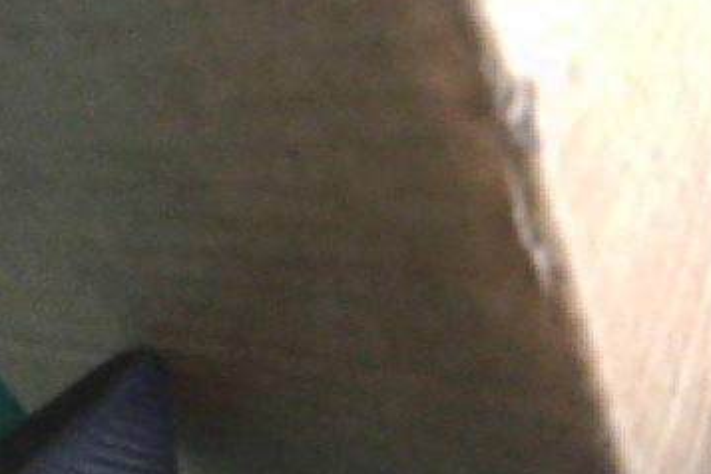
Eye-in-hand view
Q1. Is it an upward or downward move in the gripper's image to point at the box @ (429, 164)?
A1. up

Q2. Checking: how far is the box @ (429, 164) from my camera right now? I need it in inches. No need to be exact. Number only.
A2. 3

